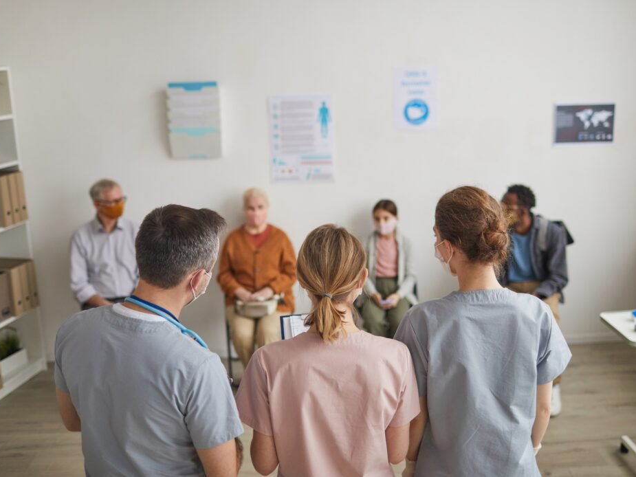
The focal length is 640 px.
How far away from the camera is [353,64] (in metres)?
4.30

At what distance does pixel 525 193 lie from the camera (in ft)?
12.8

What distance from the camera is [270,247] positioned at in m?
4.30

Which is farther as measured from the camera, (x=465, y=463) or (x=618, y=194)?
(x=618, y=194)

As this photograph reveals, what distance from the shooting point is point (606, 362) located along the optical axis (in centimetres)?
434

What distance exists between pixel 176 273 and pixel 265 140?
9.25 feet

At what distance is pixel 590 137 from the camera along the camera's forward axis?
4417mm

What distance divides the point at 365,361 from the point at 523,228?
256cm

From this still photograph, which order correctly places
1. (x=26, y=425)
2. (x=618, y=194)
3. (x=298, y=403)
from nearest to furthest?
(x=298, y=403)
(x=26, y=425)
(x=618, y=194)

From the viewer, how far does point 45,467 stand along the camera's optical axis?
11.0 ft

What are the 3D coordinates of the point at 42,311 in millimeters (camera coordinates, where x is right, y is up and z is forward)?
(-1989, -530, 4700)

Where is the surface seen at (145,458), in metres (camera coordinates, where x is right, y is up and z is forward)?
(-0.44, -0.57, 1.67)

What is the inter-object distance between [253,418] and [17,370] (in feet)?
10.7

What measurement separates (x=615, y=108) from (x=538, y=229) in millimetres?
1182

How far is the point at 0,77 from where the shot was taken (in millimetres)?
4273

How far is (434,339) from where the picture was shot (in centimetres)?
182

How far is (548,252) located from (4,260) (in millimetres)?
3609

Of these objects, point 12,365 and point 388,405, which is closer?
point 388,405

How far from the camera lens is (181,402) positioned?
5.27 feet

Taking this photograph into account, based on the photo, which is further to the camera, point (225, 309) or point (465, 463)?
point (225, 309)

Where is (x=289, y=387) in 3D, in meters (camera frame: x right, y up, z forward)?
(-0.08, -0.39, 1.70)

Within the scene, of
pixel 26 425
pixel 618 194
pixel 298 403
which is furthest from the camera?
pixel 618 194

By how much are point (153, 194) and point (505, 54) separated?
258cm
